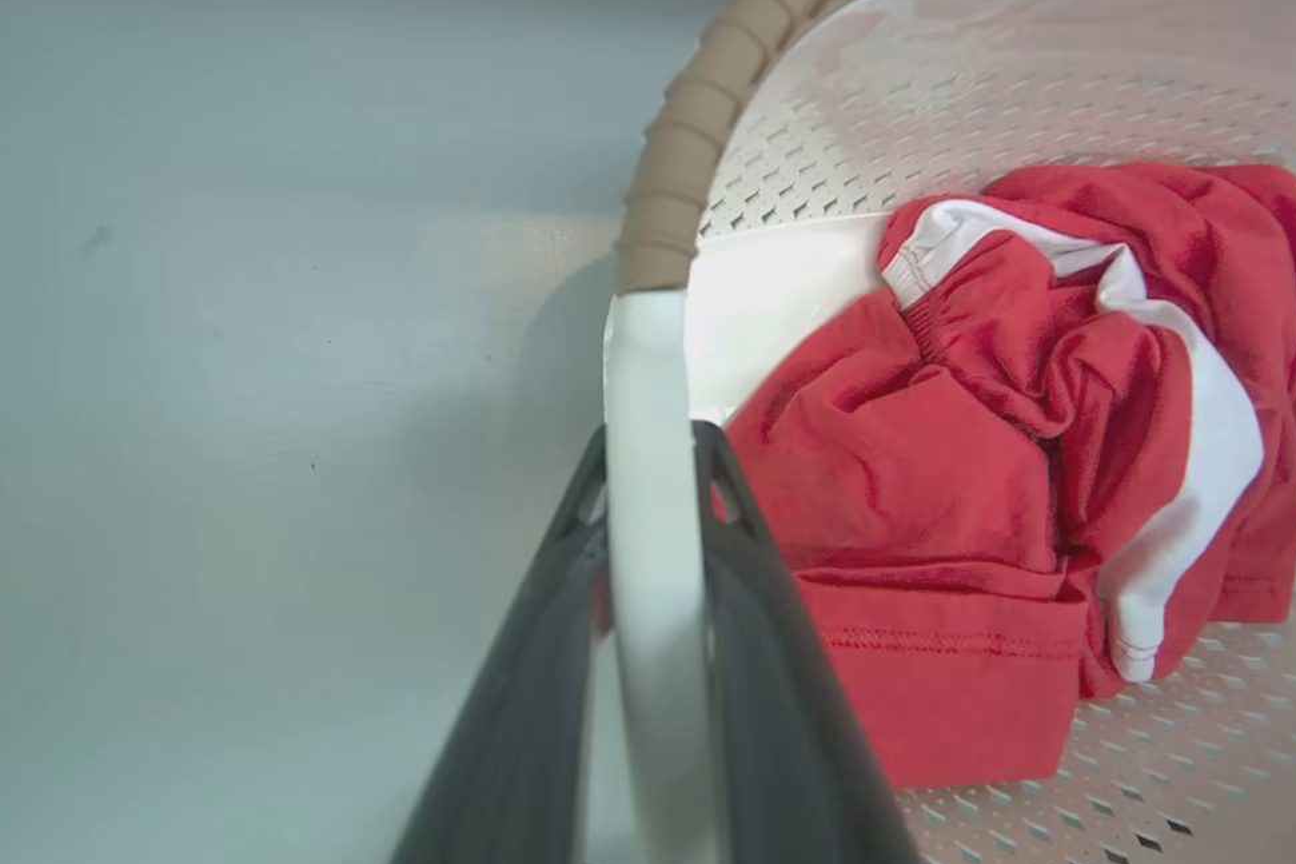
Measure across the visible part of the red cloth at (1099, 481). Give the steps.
True size ~ 16.7 cm
Endpoints: (969, 202), (1181, 656)
Apparent size = sqrt((1181 - 969)**2 + (656 - 202)**2) = 501 px
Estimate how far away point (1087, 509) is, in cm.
19.5
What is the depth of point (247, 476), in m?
0.236
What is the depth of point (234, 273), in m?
0.232
